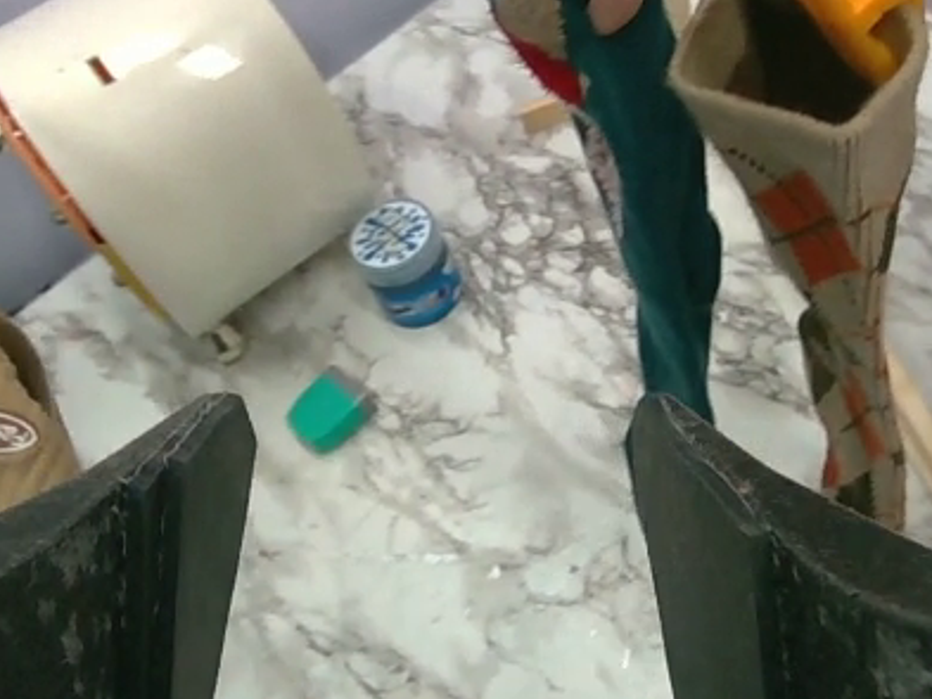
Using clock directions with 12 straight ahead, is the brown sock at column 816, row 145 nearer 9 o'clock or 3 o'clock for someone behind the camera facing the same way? 3 o'clock
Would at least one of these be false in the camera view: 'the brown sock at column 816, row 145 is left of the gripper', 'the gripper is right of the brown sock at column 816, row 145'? yes
